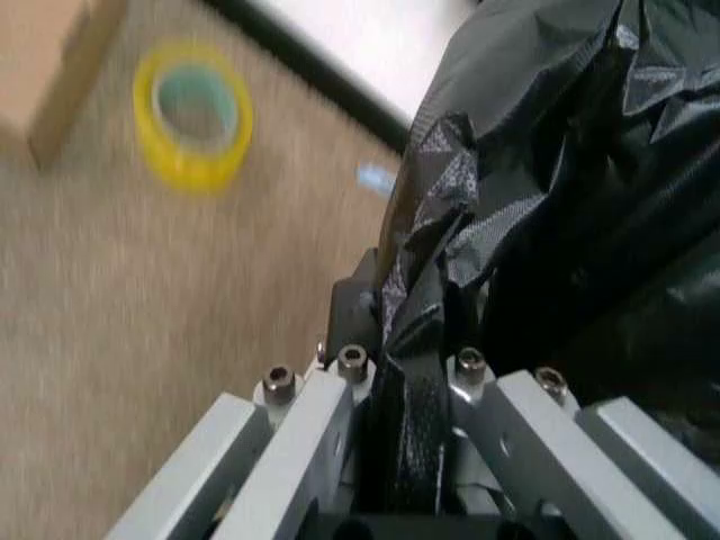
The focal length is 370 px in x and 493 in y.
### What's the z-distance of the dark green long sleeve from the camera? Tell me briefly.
I can't spot any dark green long sleeve.

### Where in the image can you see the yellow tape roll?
column 195, row 111

